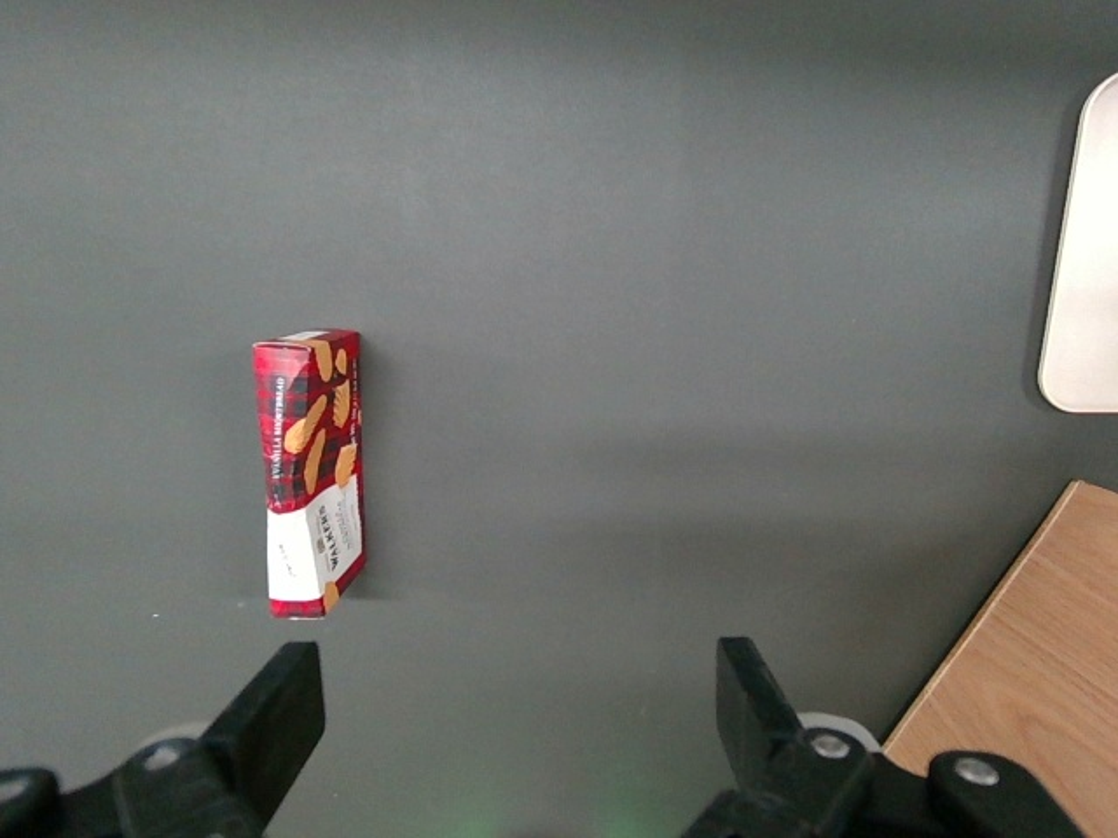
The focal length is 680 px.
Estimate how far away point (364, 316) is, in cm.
52.9
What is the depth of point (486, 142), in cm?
50.2
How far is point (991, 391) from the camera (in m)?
0.555
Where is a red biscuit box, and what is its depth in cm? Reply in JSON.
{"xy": [308, 393], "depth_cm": 45.3}
